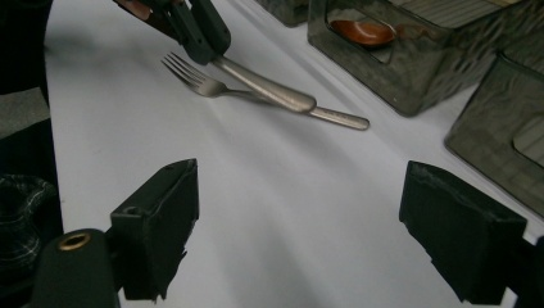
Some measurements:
How far off is the spot at pixel (221, 114) from the spot at pixel (159, 96)?
(a) 111 millimeters
(b) 69 millimeters
b
Q: distance between the spot at pixel (81, 99) and the spot at pixel (35, 162)?
(a) 149 millimeters
(b) 98 millimeters
b
Could you estimate how far the spot at pixel (357, 163) is from the camera?
(a) 389 millimeters
(b) 203 millimeters
(c) 743 millimeters
(d) 1421 millimeters
b
